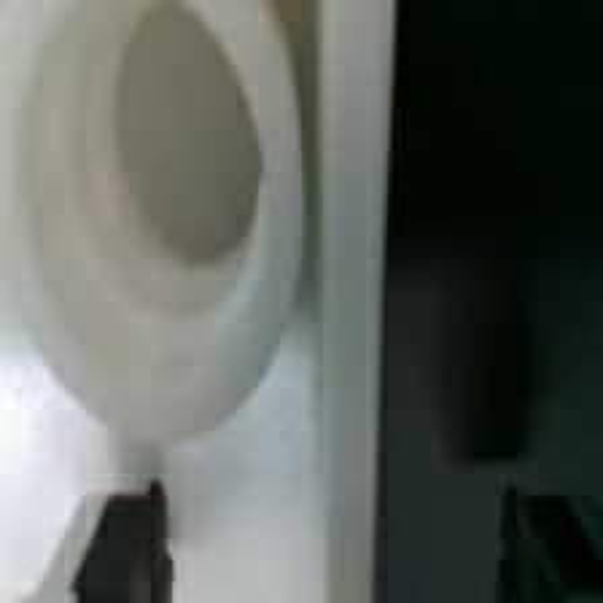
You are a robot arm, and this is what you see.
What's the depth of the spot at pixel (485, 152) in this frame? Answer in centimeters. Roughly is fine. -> around 8 cm
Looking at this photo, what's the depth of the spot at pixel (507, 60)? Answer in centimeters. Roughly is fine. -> around 7 cm
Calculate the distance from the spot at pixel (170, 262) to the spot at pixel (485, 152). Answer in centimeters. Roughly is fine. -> around 6 cm
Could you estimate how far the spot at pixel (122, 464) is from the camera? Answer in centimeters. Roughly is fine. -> around 9 cm
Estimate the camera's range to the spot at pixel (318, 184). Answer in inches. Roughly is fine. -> around 3 in
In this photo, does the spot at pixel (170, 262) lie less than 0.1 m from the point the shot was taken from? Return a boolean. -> true
